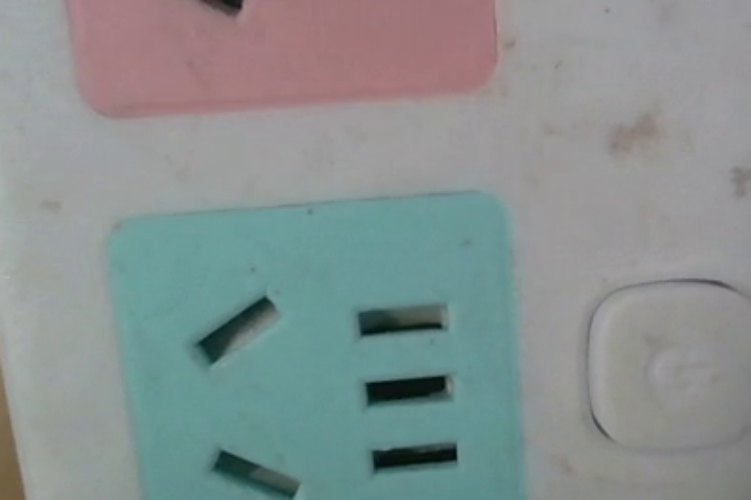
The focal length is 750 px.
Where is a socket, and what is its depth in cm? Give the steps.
Position in the image: (319, 353)
Endpoints: (129, 407), (514, 374)
Size in pixels = √((514 − 129)² + (407 − 374)²) = 386 px
Real size ≈ 3.4 cm
Depth = focal length × real size ÷ size in pixels = 750 × 3.4 ÷ 386 = 6.6 cm
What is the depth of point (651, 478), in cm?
7.1
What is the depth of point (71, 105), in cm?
6.1
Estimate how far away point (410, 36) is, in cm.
6.4
